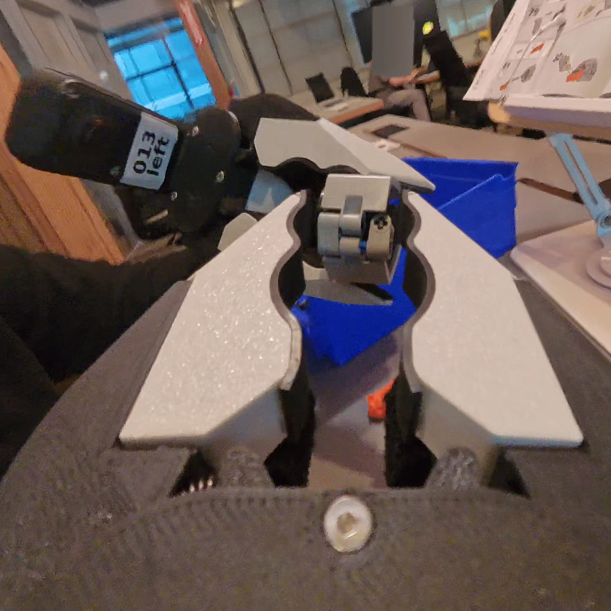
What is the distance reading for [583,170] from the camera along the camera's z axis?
1.247ft

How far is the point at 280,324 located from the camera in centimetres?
8.4

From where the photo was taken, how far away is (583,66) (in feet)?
0.916

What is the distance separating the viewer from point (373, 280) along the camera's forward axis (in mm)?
152

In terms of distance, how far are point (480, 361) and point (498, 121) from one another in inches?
16.42

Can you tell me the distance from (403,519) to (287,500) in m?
0.014

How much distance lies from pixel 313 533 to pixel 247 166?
0.660ft

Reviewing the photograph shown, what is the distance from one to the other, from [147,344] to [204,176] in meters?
0.170

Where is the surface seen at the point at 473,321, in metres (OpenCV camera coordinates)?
(0.033, 0.003, 0.081)

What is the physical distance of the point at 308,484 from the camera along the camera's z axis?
329 mm

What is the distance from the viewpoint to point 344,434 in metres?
0.351

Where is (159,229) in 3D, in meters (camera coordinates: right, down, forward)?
(-0.830, -0.466, 2.491)

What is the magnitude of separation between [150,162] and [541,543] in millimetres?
240

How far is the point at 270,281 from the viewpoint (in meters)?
0.094

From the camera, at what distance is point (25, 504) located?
0.211 feet

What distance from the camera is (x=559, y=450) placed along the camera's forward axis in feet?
0.204

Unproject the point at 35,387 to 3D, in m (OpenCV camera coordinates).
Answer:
(-0.212, 0.059, 0.379)
